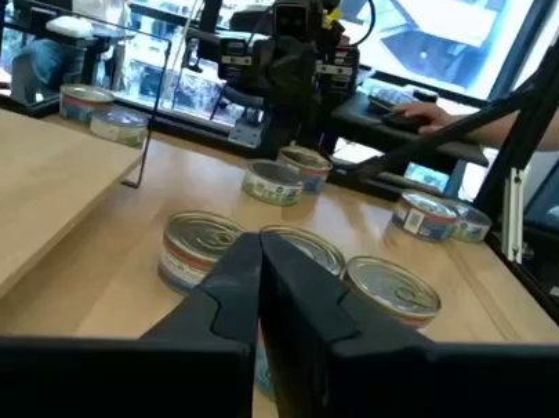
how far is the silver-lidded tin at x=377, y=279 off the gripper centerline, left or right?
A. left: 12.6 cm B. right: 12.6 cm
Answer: B
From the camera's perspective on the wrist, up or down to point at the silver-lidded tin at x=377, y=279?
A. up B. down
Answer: B
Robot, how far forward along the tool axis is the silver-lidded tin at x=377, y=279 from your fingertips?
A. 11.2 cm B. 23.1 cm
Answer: B
